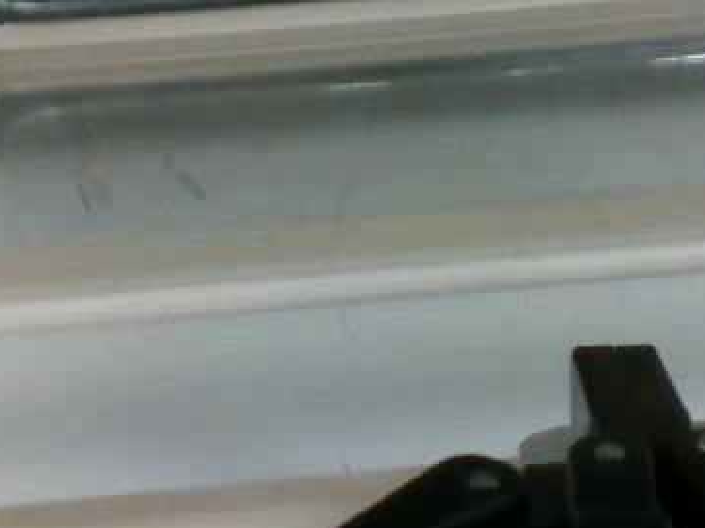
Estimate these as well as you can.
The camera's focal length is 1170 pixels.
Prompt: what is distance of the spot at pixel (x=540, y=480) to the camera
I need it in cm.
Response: 14.6 centimeters

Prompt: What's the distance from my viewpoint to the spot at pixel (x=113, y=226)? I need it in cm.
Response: 43.6 centimeters

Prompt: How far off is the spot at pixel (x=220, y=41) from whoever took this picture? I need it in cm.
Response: 43.3 centimeters

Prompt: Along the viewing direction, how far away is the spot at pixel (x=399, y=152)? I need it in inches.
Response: 17.0 inches

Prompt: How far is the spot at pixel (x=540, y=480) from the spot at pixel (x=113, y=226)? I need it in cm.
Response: 31.2 centimeters

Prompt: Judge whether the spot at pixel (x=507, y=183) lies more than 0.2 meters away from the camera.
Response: yep

